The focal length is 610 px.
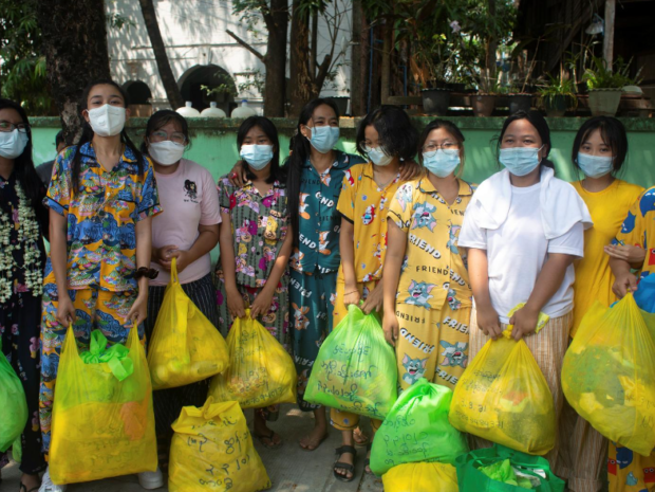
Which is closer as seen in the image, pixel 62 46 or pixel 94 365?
pixel 94 365

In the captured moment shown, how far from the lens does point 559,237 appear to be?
2.55 metres

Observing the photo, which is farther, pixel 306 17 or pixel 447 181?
pixel 306 17

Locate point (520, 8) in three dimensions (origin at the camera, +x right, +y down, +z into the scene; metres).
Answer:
(4.32, -5.30, 13.50)

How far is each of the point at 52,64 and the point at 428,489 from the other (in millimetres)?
3178

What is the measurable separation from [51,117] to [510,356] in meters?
4.42

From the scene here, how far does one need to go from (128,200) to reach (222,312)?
0.95 m

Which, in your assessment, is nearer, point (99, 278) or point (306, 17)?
point (99, 278)

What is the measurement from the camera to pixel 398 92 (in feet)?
28.6

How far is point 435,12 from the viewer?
507 centimetres

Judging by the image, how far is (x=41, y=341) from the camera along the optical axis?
2943 mm

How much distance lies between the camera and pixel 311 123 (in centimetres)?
331

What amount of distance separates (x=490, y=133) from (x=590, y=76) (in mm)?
1040

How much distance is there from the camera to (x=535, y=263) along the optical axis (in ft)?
8.57

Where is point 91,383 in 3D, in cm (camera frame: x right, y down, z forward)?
(-103, 60, 266)

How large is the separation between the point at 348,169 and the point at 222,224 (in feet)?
2.47

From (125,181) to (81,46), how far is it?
4.16ft

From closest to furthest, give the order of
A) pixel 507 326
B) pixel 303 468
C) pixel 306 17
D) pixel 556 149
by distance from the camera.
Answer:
1. pixel 507 326
2. pixel 303 468
3. pixel 556 149
4. pixel 306 17

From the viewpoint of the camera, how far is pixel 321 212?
3333 millimetres

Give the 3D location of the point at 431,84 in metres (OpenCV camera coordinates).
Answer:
(0.80, -1.25, 4.66)

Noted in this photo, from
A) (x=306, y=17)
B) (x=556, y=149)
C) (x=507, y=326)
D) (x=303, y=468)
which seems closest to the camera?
(x=507, y=326)

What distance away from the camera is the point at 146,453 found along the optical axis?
9.22ft

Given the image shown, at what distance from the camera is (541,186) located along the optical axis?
2.66 meters
